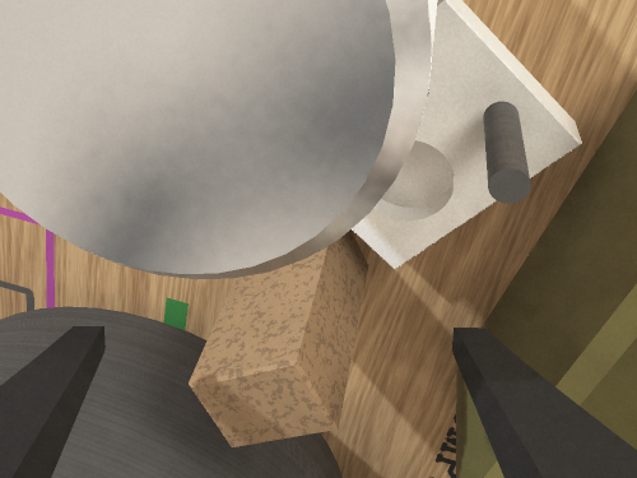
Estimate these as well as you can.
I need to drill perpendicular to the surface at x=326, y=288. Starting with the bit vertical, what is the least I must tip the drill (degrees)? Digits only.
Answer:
90
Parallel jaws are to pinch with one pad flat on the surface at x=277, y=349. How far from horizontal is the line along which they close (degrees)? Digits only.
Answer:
0
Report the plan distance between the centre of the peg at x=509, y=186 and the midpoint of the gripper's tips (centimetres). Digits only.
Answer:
5.6
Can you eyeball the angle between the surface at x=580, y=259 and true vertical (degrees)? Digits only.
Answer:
0
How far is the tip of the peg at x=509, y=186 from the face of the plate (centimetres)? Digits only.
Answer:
3.6
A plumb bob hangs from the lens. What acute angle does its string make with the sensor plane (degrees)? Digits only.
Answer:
54
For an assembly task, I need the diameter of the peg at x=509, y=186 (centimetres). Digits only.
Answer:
0.9
